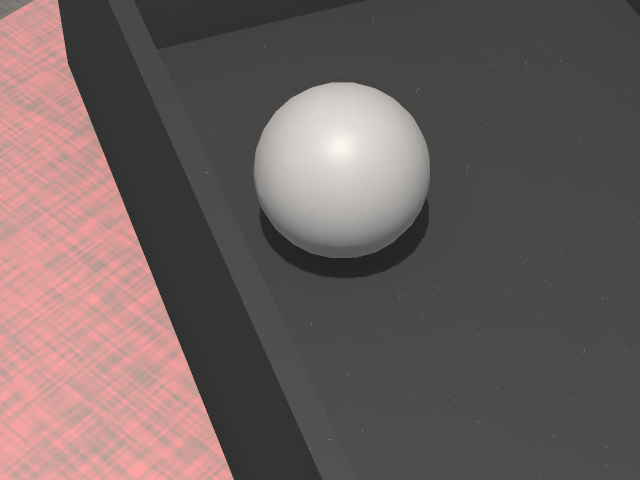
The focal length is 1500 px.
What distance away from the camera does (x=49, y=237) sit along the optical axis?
0.59 metres

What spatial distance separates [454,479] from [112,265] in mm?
163

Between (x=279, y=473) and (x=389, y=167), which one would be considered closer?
(x=279, y=473)

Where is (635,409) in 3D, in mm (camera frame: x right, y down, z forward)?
(112, 60, 533)

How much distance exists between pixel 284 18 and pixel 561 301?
0.660 feet

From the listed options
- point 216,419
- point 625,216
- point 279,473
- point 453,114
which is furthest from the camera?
point 453,114

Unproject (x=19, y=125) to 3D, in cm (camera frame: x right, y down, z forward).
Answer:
(-12.8, -4.9, 64.0)

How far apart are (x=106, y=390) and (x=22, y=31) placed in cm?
21.3

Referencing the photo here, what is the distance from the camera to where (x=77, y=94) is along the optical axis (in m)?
0.65

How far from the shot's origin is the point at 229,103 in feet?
2.12

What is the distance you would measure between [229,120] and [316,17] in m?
0.08

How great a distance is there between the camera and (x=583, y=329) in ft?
1.83

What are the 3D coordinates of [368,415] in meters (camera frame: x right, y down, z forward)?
(0.017, 0.062, 0.531)

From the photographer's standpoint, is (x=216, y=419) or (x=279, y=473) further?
(x=216, y=419)

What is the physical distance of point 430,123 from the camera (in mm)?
636

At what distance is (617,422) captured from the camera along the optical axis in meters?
0.53

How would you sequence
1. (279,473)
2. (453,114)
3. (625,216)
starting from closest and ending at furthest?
(279,473), (625,216), (453,114)

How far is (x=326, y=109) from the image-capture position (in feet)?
1.78

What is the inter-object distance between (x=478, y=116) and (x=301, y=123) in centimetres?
12.1

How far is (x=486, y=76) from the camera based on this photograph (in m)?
0.66

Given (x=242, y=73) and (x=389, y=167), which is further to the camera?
(x=242, y=73)

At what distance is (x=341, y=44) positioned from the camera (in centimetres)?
67.2

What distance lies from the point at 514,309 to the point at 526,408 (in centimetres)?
4.6
